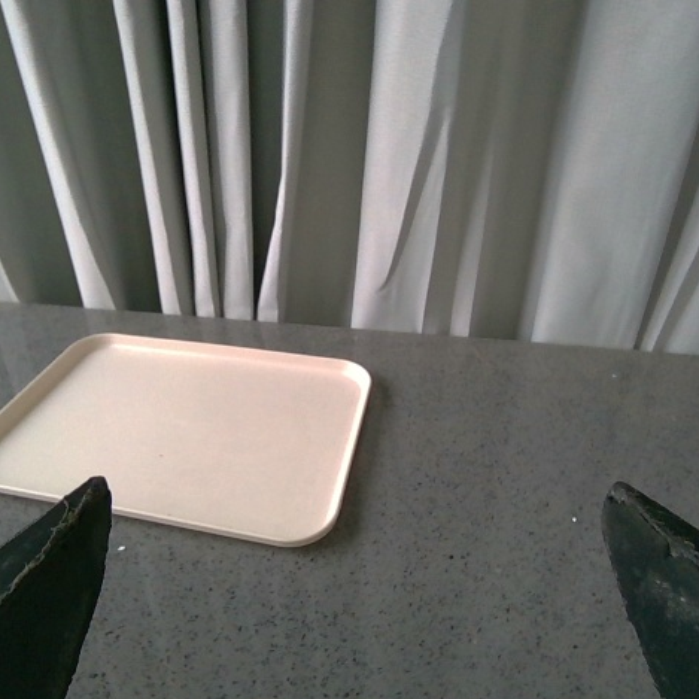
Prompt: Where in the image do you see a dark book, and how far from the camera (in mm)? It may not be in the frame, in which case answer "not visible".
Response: not visible

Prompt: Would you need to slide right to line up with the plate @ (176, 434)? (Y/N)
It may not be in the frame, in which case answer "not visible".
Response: N.

